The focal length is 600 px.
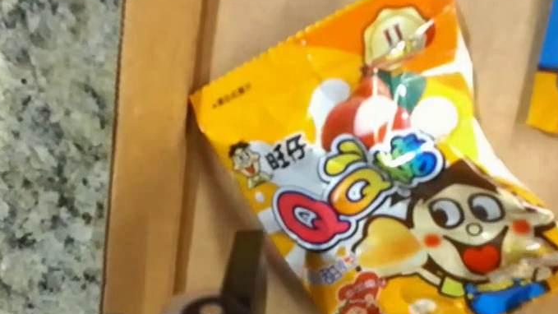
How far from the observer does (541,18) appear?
0.579 feet

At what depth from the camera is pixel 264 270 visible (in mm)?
141

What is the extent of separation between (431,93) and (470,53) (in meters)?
0.018

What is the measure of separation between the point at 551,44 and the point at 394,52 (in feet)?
0.153

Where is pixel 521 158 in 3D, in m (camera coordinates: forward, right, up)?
(0.186, 0.077, 0.000)

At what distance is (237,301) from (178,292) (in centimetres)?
11.0

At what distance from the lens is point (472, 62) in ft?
0.602

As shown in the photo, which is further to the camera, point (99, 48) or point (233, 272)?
point (99, 48)

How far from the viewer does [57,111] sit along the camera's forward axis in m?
0.221

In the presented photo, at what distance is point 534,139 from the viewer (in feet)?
0.604

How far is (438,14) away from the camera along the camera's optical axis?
173 mm

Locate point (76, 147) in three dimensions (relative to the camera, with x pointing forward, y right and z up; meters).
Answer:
(0.222, -0.072, 0.003)

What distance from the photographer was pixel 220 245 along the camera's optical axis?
8.55 inches

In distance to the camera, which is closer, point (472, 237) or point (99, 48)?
point (472, 237)

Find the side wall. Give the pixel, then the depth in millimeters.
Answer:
[151, 101], 183 millimeters

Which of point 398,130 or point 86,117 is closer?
point 398,130

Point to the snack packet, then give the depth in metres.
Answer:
[382, 176], 0.189 metres

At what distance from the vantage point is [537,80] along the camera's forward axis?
0.588 feet
